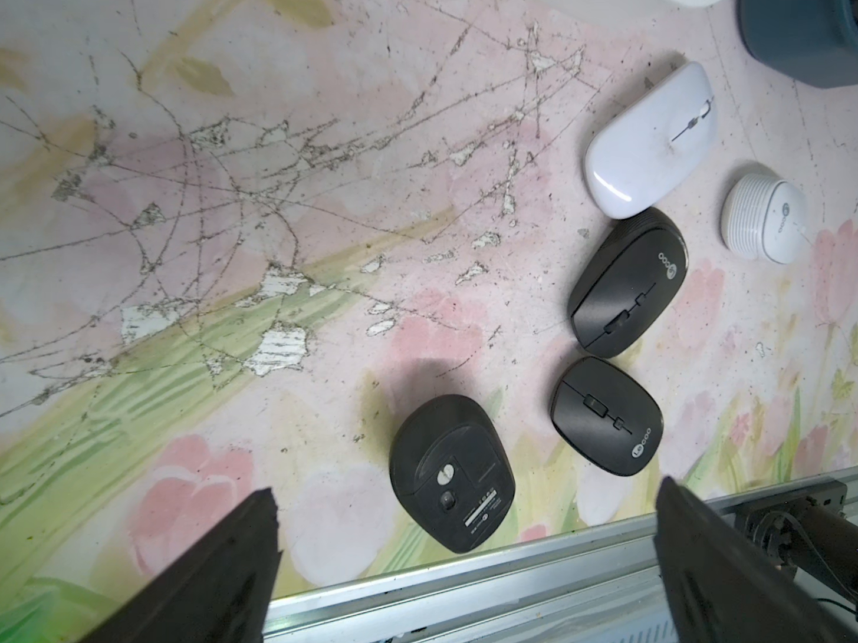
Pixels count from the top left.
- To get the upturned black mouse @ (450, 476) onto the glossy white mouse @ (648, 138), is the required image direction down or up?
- Up
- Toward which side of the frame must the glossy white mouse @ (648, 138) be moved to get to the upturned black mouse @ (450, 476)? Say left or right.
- Left
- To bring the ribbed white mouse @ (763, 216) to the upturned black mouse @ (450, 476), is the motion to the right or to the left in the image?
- Left
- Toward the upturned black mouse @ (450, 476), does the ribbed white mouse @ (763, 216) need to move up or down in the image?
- Down
